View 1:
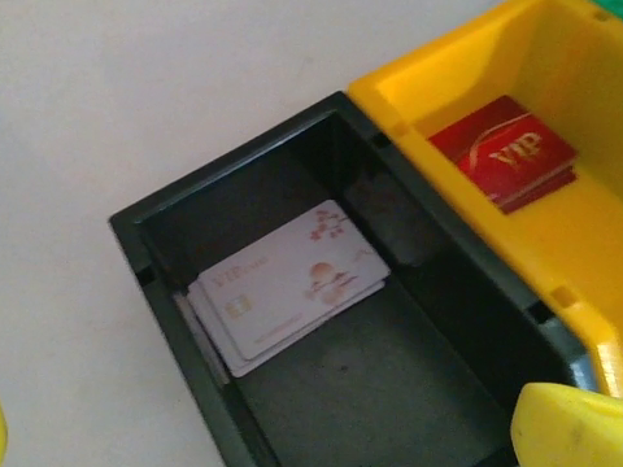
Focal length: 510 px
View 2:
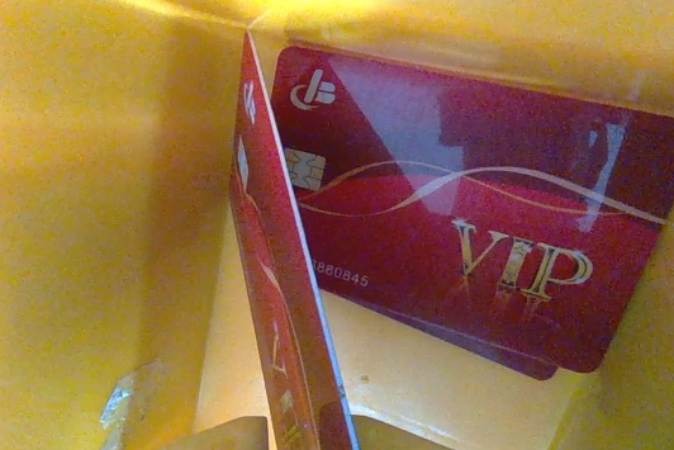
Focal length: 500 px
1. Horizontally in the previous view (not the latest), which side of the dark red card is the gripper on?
Left.
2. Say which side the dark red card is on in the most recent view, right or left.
Right.
